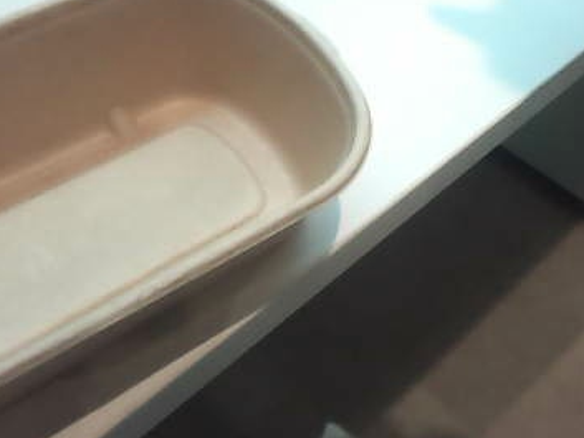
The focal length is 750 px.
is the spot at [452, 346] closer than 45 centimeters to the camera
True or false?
false
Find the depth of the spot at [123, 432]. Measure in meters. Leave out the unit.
0.232
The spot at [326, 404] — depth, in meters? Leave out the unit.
1.003
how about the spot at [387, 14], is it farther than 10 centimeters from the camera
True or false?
true
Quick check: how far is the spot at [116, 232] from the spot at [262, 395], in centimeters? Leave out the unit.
77.7
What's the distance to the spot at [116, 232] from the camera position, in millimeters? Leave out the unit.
266
